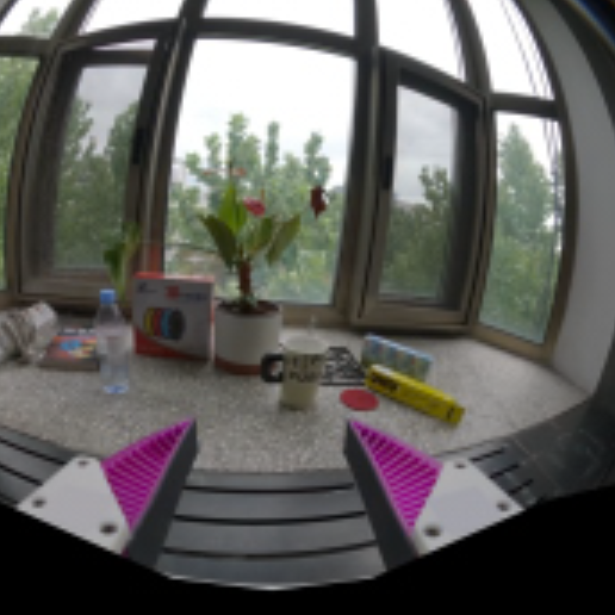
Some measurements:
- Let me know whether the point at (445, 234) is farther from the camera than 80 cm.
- yes
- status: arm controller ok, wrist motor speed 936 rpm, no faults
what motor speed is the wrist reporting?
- 936 rpm
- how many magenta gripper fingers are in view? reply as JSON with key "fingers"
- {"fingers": 2}
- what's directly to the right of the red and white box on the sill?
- the potted plant
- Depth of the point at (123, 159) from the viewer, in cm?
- 83.6 cm or so.
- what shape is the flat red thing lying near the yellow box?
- round, like a disc
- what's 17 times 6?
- 102
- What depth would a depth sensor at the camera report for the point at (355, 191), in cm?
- The point at (355, 191) sits about 106.8 cm away.
